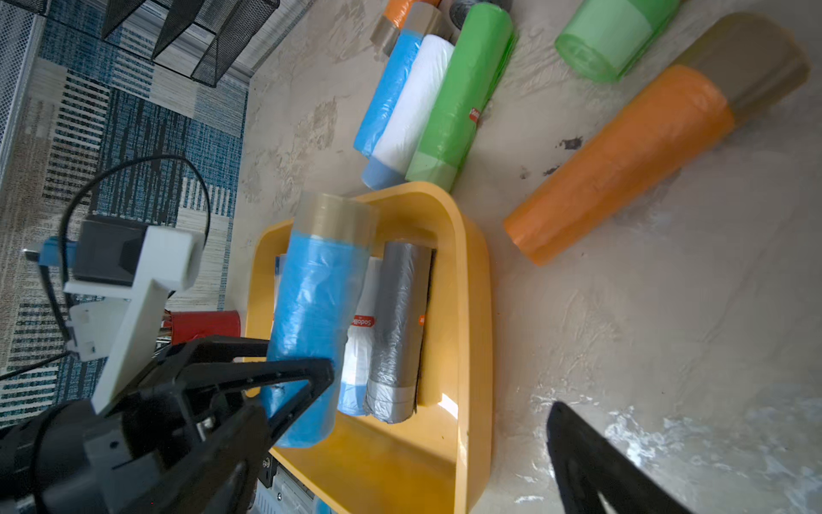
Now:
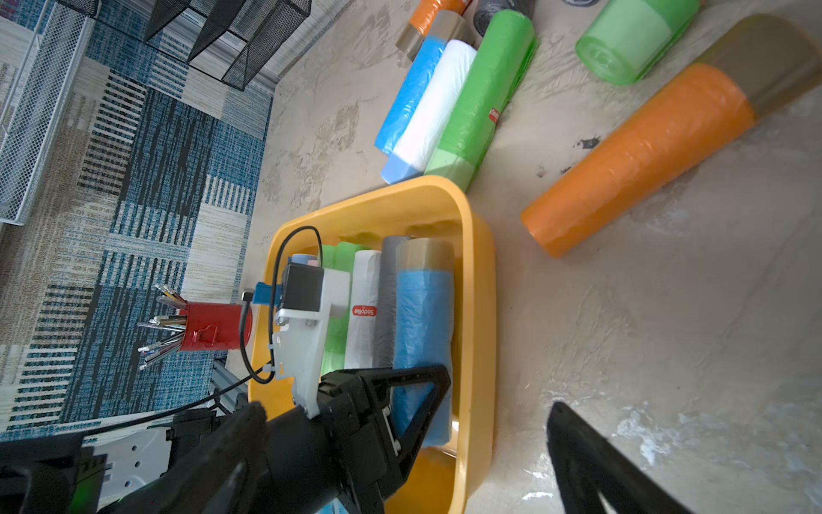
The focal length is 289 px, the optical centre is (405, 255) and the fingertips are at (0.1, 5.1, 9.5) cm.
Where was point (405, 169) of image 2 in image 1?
[386, 173]
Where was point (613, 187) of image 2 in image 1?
[595, 191]
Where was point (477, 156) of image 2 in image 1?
[459, 157]
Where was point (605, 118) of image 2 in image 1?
[587, 117]
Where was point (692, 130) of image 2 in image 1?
[673, 134]
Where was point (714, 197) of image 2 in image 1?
[696, 200]
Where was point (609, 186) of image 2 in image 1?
[591, 192]
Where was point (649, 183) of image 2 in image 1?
[631, 187]
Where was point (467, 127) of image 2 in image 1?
[447, 129]
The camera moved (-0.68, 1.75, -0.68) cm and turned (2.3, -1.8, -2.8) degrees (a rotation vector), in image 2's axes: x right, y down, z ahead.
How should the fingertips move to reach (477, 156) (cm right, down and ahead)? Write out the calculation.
Match in image 1: (459, 157)
Lens distortion: small
With the camera's turn undone = (459, 157) rotated by (-2.3, 1.8, 2.8) degrees = (472, 172)
Disparity in y = 172 - 156 = 16 px
Pixels from centre = 172 - 255 = -83 px
Depth = (focal length * move down - pixels from centre * move ahead) / disparity = (289 * 1.75 - (-83) * (-0.68)) / 16 = (505.75 - 56.44) / 16 = 449.31 / 16 = 28.1 cm
Right of the camera ~ 7.0 cm
Down from the camera ~ -9.0 cm
Offset = (right, down, depth) - fingertips = (7.0, -9.0, 28.1) - (0.1, 5.1, 9.5) = (6.9, -14.1, 18.6) cm
Between the fingers? no
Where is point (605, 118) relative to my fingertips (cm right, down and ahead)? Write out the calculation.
Match in image 1: (587, 117)
Lens distortion: small
With the camera's turn undone = (587, 117) rotated by (-2.3, 1.8, 2.8) degrees = (603, 138)
Disparity in y = 138 - 118 = 20 px
Pixels from centre = 138 - 255 = -117 px
Depth = (focal length * move down - pixels from centre * move ahead) / disparity = (289 * 1.75 - (-117) * (-0.68)) / 20 = (505.75 - 79.56) / 20 = 426.19 / 20 = 21.3 cm
Right of the camera ~ 14.8 cm
Down from the camera ~ -9.4 cm
Offset = (right, down, depth) - fingertips = (14.8, -9.4, 21.3) - (0.1, 5.1, 9.5) = (14.7, -14.5, 11.8) cm
Between the fingers? no
